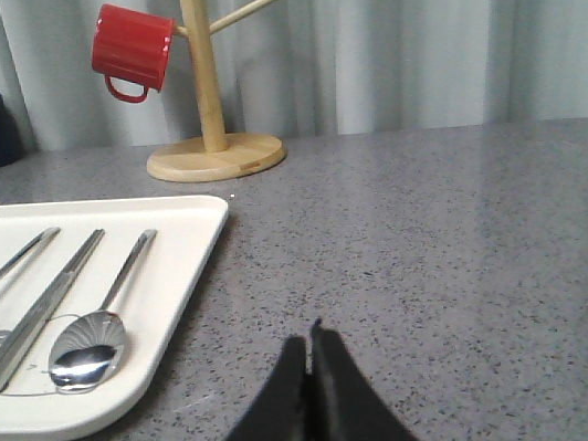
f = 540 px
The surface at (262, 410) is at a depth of 8 centimeters.
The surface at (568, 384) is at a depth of 24 centimeters.
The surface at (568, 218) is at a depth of 39 centimeters.
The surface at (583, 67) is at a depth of 61 centimeters.
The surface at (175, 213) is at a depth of 45 centimeters.
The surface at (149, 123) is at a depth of 69 centimeters.
